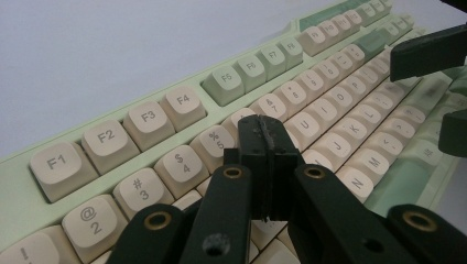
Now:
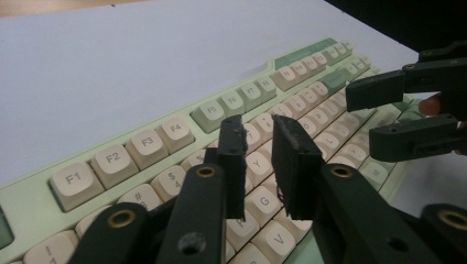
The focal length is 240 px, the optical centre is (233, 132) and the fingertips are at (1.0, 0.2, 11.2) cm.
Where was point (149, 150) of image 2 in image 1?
[151, 126]
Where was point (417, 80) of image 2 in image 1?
out of view
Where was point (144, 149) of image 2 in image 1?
[145, 125]
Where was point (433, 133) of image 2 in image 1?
out of view
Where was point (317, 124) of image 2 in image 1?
[354, 95]
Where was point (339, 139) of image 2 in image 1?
[381, 112]
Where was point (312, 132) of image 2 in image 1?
[347, 104]
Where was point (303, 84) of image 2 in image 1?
[335, 47]
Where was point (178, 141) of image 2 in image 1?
[187, 115]
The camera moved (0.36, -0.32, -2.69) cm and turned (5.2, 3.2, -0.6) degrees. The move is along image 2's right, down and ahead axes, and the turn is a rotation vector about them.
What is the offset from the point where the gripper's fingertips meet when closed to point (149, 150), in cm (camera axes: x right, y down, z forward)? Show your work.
Same point in image 1: (151, 126)
Lens distortion: small
Corrected for the turn = (151, 126) rotated by (-5.2, -3.2, 0.6) degrees = (136, 147)
Disparity in x = 136 - 149 = -13 px
Pixels from centre = 136 - 233 = -97 px
Depth = (focal length * move right - pixels from centre * move ahead) / disparity = (240 * 0.36 - (-97) * (-2.69)) / (-13) = (86.4 - 260.93) / (-13) = -174.53 / (-13) = 13.4 cm
Right of the camera = (x - centre x) * depth / focal length = (149 - 233) * 13.4 / 240 = -4.7 cm
Down from the camera = (y - centre y) * depth / focal length = (150 - 132) * 13.4 / 240 = 1.0 cm
Offset = (right, down, depth) - fingertips = (-4.7, 1.0, 13.4) - (1.0, 0.2, 11.2) = (-5.7, 0.8, 2.2) cm
Between the fingers? no
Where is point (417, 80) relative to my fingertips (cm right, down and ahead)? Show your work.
Same point in image 1: out of view, so can't triangulate
Estimated depth ~ 17.2 cm
Right of the camera ~ 13.4 cm
Down from the camera ~ -3.7 cm
Offset = (right, down, depth) - fingertips = (13.4, -3.7, 17.2) - (1.0, 0.2, 11.2) = (12.4, -3.9, 6.0) cm
Between the fingers? no
